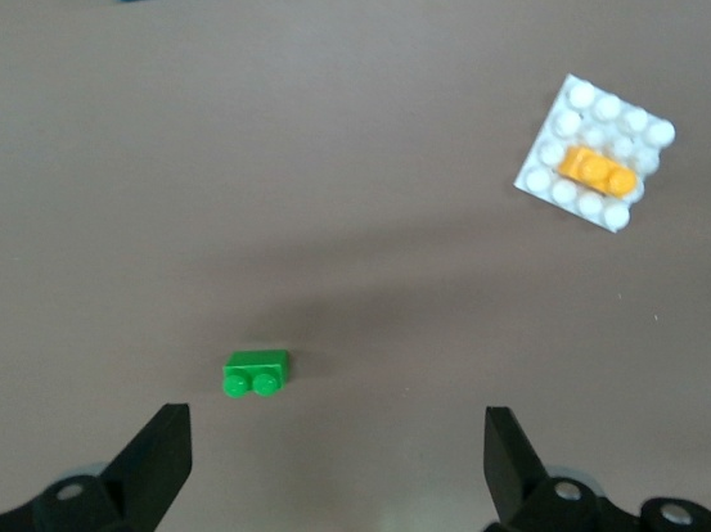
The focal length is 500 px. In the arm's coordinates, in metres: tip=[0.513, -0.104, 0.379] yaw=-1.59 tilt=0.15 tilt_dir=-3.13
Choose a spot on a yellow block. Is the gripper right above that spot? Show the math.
Yellow block: pixel (583, 165)
Where the gripper would land: (360, 201)
Error right in the picture ≈ 0.229 m
Error up in the picture ≈ 0.038 m
Picture right, in the arm's axes = (cos(yaw), sin(yaw)) = (cos(-1.59), sin(-1.59)) = (-0.019, -1.000)
Picture up, in the arm's axes = (-sin(yaw), cos(yaw)) = (1.000, -0.019)
Move = error right · picture right + error up · picture up = 0.229 · (-0.019, -1.000) + 0.038 · (1.000, -0.019) = (0.034, -0.230) m
New position = tip + move = (0.513, -0.104) + (0.034, -0.230) = (0.547, -0.334) m
Length of the move = √(0.034² + (-0.230)²) = 0.232 m
Lined up (within 0.02 m)? 0.232 ≥ 0.02, so no
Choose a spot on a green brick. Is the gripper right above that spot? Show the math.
Green brick: pixel (252, 370)
Where the gripper would land: (360, 201)
Error right in the picture ≈ -0.120 m
Error up in the picture ≈ -0.172 m
Picture right, in the arm's axes = (cos(yaw), sin(yaw)) = (cos(-1.59), sin(-1.59)) = (-0.019, -1.000)
Picture up, in the arm's axes = (-sin(yaw), cos(yaw)) = (1.000, -0.019)
Move = error right · picture right + error up · picture up = -0.120 · (-0.019, -1.000) + (-0.172) · (1.000, -0.019) = (-0.170, 0.123) m
New position = tip + move = (0.513, -0.104) + (-0.170, 0.123) = (0.343, 0.019) m
Length of the move = √((-0.170)² + 0.123²) = 0.210 m
Lined up (within 0.02 m)? 0.210 ≥ 0.02, so no
